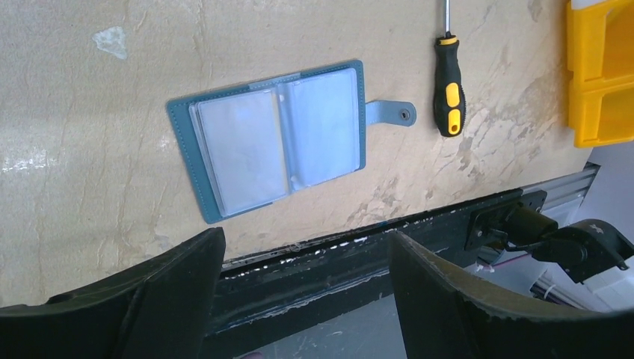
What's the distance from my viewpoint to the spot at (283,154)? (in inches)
10.4 in
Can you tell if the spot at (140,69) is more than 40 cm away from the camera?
No
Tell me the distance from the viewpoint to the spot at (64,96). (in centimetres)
18.4 cm
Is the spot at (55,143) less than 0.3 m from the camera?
Yes
